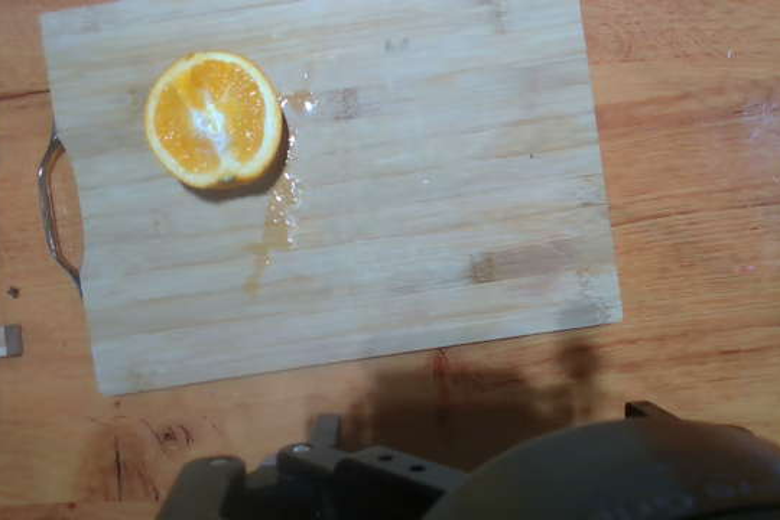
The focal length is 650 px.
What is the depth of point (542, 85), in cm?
40.7
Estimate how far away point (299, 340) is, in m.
0.41
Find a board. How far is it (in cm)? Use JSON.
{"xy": [419, 240], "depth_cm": 40.9}
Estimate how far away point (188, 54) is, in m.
0.37
